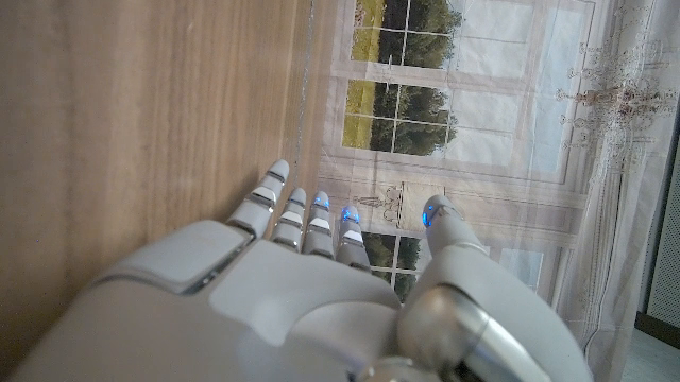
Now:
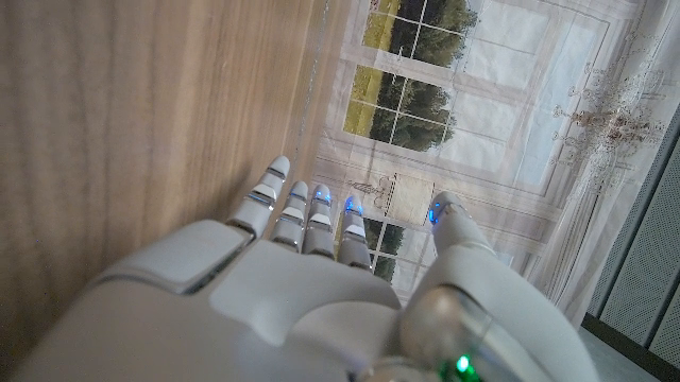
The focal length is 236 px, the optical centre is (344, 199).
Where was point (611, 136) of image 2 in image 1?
[622, 111]
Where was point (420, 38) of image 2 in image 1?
[408, 45]
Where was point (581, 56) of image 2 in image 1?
[573, 38]
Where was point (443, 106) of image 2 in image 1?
[441, 107]
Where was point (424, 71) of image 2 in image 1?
[416, 75]
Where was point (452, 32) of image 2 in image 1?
[438, 34]
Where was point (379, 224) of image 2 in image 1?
[392, 238]
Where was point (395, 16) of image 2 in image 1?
[380, 28]
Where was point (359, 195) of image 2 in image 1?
[367, 210]
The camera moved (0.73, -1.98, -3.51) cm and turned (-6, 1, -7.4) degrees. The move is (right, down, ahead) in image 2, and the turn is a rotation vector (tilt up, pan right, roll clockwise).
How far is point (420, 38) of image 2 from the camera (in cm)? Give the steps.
Same point in image 1: (408, 45)
Lens distortion: small, but non-square pixels can throw off triangulation
Estimated depth ≈ 56.7 cm
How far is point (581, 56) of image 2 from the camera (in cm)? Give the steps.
Same point in image 1: (573, 38)
Lens distortion: small, but non-square pixels can throw off triangulation
Estimated depth ≈ 56.6 cm
